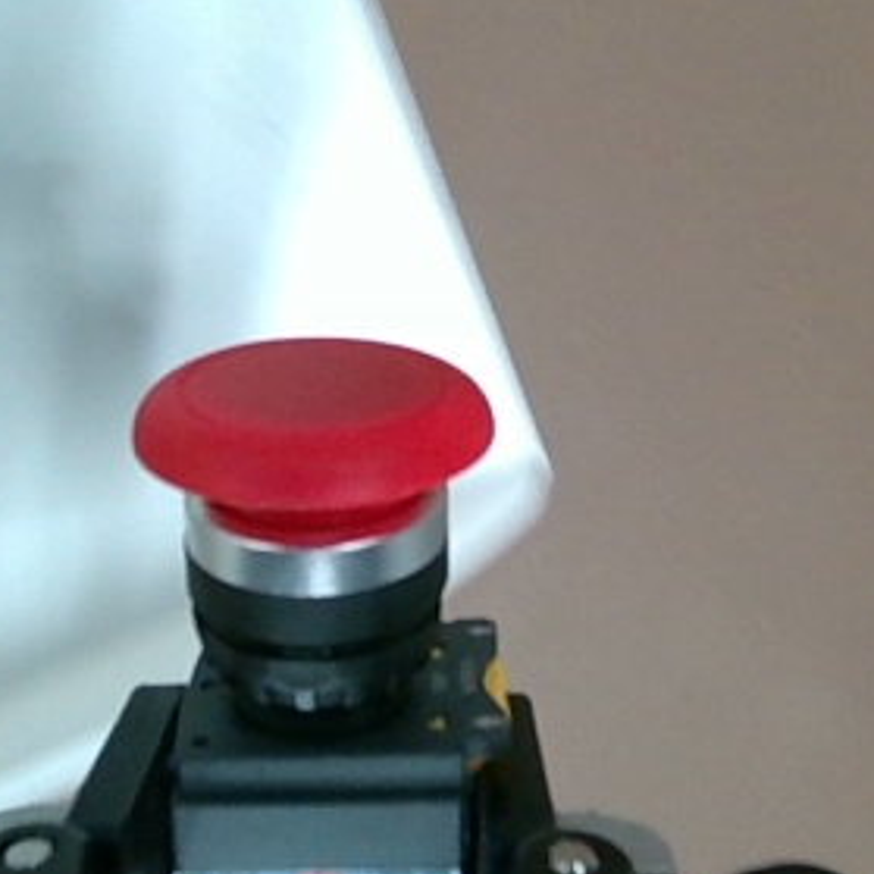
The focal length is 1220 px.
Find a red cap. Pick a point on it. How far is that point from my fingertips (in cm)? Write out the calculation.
Where the fingertips would meet: at (338, 765), depth ≈ 16.4 cm
Red cap: at (308, 443), depth ≈ 13.0 cm
Ahead = object depth - fingertip depth = 13.0 - 16.4 = -3.4 cm
Right of the fingertips ≈ -0.1 cm
Down from the fingertips ≈ -4.7 cm
Straight-line distance = √(ahead² + right² + down²) = √((-3.4)² + (-0.1)² + (-4.7)²) = 5.8 cm
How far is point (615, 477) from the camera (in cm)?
46.4
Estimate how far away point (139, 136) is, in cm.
30.4
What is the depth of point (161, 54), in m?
0.30
